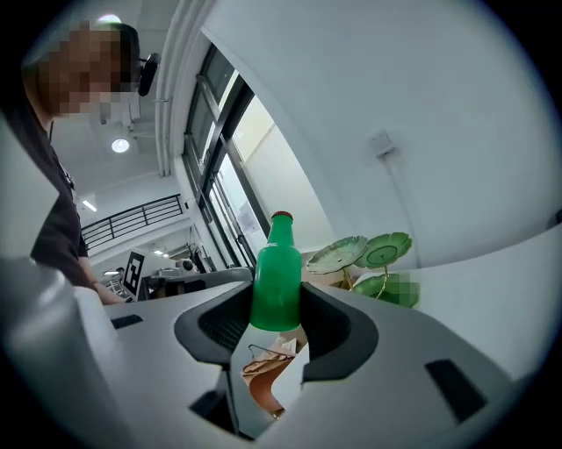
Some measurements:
Question: How much farther from the camera is the spot at pixel 198,195 than the spot at pixel 294,250? Report lengths in meters.
Answer: 3.24

Question: Estimate the real-world distance between the spot at pixel 198,195 and the spot at pixel 325,294. Report lengths in meters.
Answer: 4.03

Question: Guess how far the spot at pixel 240,210 is from the lens. Report lengths in meters.
Answer: 1.97

Question: Nearer to camera: the spot at pixel 325,294, or the spot at pixel 195,153?
Answer: spot at pixel 325,294

Question: What depth does the camera see the spot at pixel 212,177 at? Report lengths in meters.
Answer: 2.25

Question: Camera distance of the spot at pixel 221,214? Report lengths in meters.
Answer: 2.56

